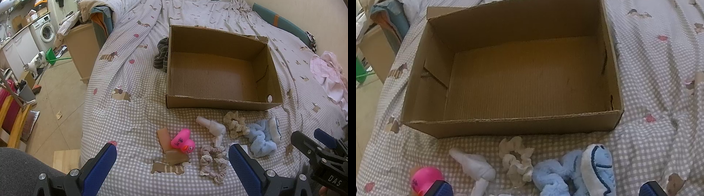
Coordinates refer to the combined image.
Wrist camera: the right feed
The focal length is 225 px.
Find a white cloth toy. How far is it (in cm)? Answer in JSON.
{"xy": [476, 168], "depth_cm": 26.1}
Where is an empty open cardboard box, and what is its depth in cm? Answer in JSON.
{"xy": [513, 85], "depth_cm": 36.6}
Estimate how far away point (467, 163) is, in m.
0.26
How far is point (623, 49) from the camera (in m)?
0.39
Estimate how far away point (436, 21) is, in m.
0.32
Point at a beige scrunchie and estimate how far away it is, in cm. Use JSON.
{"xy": [517, 163], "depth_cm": 26.2}
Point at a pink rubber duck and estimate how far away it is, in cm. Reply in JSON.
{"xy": [424, 180], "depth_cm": 25.1}
